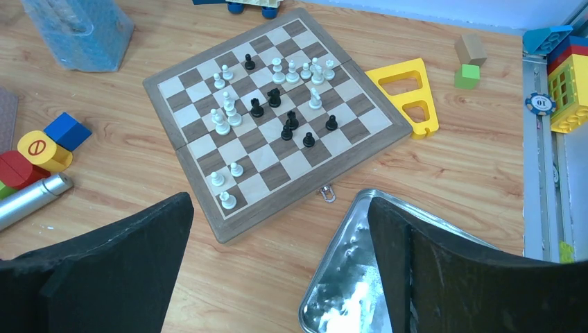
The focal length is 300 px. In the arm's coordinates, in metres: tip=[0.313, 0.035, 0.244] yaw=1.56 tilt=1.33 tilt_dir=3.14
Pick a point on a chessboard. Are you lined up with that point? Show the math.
Chessboard: pixel (267, 176)
Where the gripper would land, going straight down: (293, 264)
Gap right in the picture ~ -0.032 m
Gap up in the picture ~ 0.102 m
Picture right, in the arm's axes = (cos(yaw), sin(yaw)) = (cos(1.56), sin(1.56)) = (0.011, 1.000)
Picture up, in the arm's axes = (-sin(yaw), cos(yaw)) = (-1.000, 0.011)
Move = gap right * picture right + gap up * picture up = -0.032 * (0.011, 1.000) + 0.102 * (-1.000, 0.011) = (-0.102, -0.031) m
New position = tip + move = (0.313, 0.035) + (-0.102, -0.031) = (0.211, 0.004) m
Distance to move = sqrt((-0.102)**2 + (-0.031)**2) = 0.107 m
Lined up (within 0.02 m)? 0.107 >= 0.02, so no
